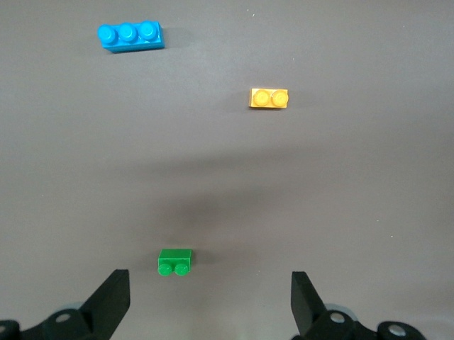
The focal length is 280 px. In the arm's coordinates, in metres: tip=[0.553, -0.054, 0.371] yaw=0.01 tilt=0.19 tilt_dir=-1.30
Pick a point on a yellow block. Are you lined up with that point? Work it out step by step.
Yellow block: at (269, 98)
Going straight down, the gripper lands at: (213, 153)
Gap right in the image: about 0.098 m
Gap up in the image: about 0.100 m
Image right, in the arm's axes = (cos(yaw), sin(yaw)) = (cos(0.01), sin(0.01)) = (1.000, 0.010)
Image up, in the arm's axes = (-sin(yaw), cos(yaw)) = (-0.010, 1.000)
Move = gap right * image right + gap up * image up = 0.098 * (1.000, 0.010) + 0.100 * (-0.010, 1.000) = (0.097, 0.101) m
Target = tip + move = (0.553, -0.054) + (0.097, 0.101) = (0.650, 0.047) m
Distance to move = sqrt(0.097^2 + 0.101^2) = 0.140 m
Lined up (within 0.02 m)? 0.140 >= 0.02, so no
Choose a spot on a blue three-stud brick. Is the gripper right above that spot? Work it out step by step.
Blue three-stud brick: at (131, 36)
Going straight down, the gripper lands at: (213, 153)
Gap right in the image: about -0.117 m
Gap up in the image: about 0.196 m
Image right, in the arm's axes = (cos(yaw), sin(yaw)) = (cos(0.01), sin(0.01)) = (1.000, 0.010)
Image up, in the arm's axes = (-sin(yaw), cos(yaw)) = (-0.010, 1.000)
Move = gap right * image right + gap up * image up = -0.117 * (1.000, 0.010) + 0.196 * (-0.010, 1.000) = (-0.119, 0.195) m
Target = tip + move = (0.553, -0.054) + (-0.119, 0.195) = (0.434, 0.141) m
Distance to move = sqrt((-0.119)^2 + 0.195^2) = 0.228 m
Lined up (within 0.02 m)? 0.228 >= 0.02, so no
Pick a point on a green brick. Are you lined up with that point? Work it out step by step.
Green brick: at (175, 261)
Going straight down, the gripper lands at: (213, 153)
Gap right in the image: about -0.083 m
Gap up in the image: about -0.209 m
Image right, in the arm's axes = (cos(yaw), sin(yaw)) = (cos(0.01), sin(0.01)) = (1.000, 0.010)
Image up, in the arm's axes = (-sin(yaw), cos(yaw)) = (-0.010, 1.000)
Move = gap right * image right + gap up * image up = -0.083 * (1.000, 0.010) + (-0.209) * (-0.010, 1.000) = (-0.081, -0.210) m
Target = tip + move = (0.553, -0.054) + (-0.081, -0.210) = (0.472, -0.264) m
Distance to move = sqrt((-0.081)^2 + (-0.210)^2) = 0.225 m
Lined up (within 0.02 m)? 0.225 >= 0.02, so no
